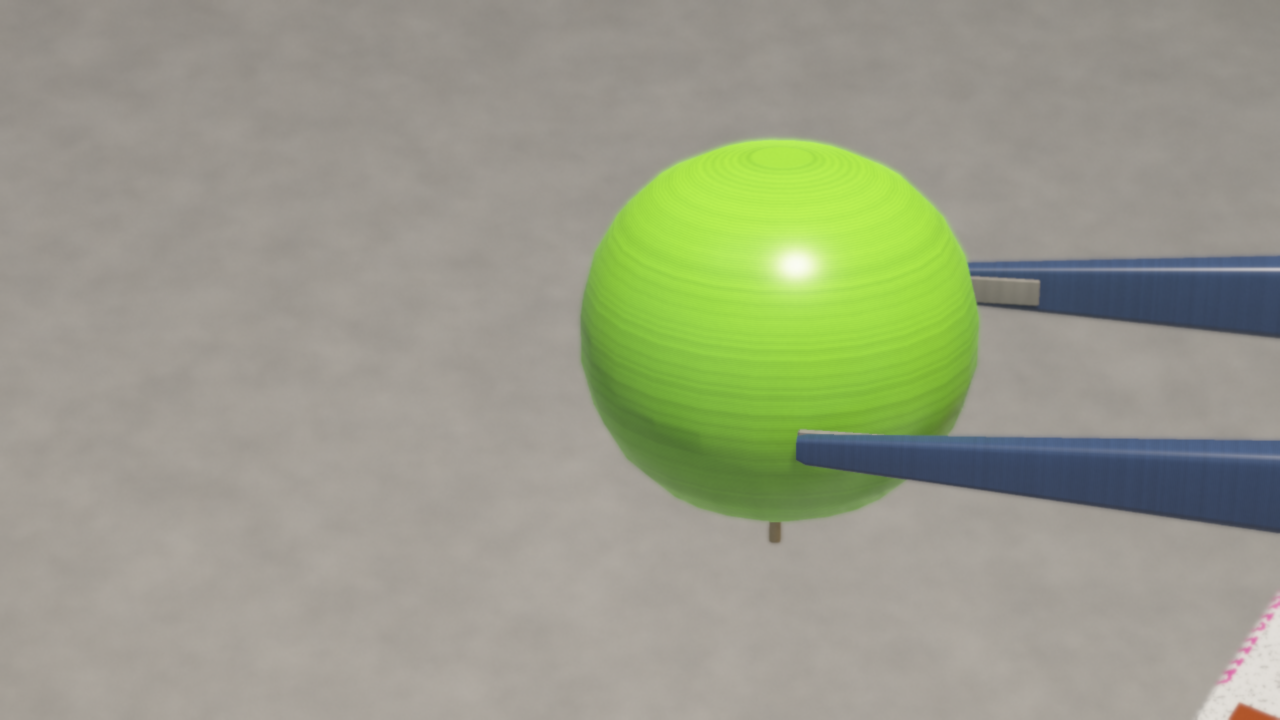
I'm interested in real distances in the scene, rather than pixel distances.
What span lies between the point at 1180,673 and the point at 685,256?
1.720 meters

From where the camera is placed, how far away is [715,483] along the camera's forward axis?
1.651 ft

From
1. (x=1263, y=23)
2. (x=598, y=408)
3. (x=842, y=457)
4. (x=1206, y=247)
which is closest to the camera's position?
(x=842, y=457)

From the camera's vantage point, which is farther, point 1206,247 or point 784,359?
point 1206,247

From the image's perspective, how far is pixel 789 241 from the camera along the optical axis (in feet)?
1.611

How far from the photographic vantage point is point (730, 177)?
1.656 ft

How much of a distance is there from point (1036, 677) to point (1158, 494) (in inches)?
66.49

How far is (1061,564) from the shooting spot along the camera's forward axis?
224.7cm

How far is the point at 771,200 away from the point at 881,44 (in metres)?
2.475

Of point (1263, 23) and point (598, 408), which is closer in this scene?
point (598, 408)

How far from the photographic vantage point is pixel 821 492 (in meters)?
0.503

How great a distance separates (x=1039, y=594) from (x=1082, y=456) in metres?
1.766

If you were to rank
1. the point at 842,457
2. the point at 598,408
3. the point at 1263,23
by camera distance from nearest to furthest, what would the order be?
1. the point at 842,457
2. the point at 598,408
3. the point at 1263,23

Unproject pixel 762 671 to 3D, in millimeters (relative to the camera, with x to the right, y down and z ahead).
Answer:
(95, 241, 2131)

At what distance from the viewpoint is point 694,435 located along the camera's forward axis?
497 mm

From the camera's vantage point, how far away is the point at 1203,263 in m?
0.550

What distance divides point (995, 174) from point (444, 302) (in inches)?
23.11

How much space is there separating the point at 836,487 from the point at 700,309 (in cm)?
4.3

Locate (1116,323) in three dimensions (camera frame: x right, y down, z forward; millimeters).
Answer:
(437, -34, 2530)

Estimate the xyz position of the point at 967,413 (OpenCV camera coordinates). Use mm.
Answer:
(286, 47, 2411)

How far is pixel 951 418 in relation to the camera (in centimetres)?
51.3

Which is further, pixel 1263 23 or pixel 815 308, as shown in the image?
pixel 1263 23

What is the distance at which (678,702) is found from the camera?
2.100 metres
